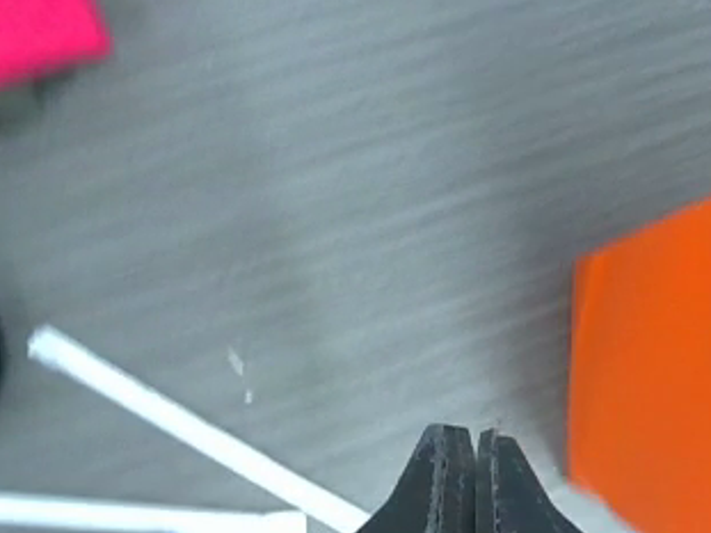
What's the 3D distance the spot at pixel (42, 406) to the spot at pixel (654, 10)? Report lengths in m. 0.357 m
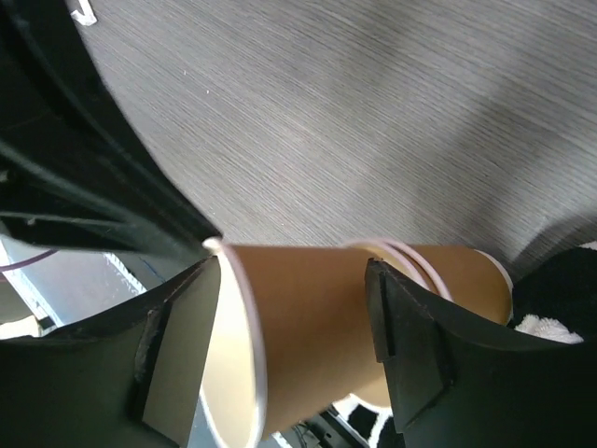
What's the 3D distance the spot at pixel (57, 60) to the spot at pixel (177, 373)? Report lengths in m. 0.098 m
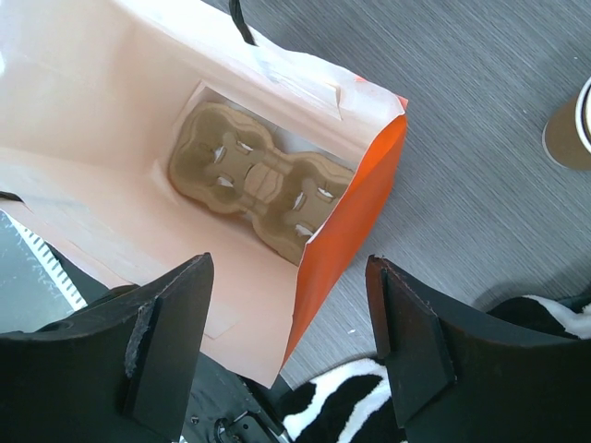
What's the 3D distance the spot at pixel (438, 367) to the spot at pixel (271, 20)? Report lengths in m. 0.415 m
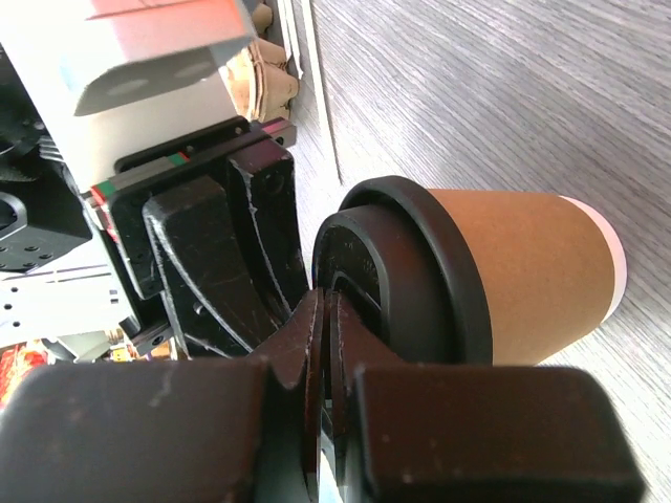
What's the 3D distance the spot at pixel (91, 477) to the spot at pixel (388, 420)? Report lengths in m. 0.022 m
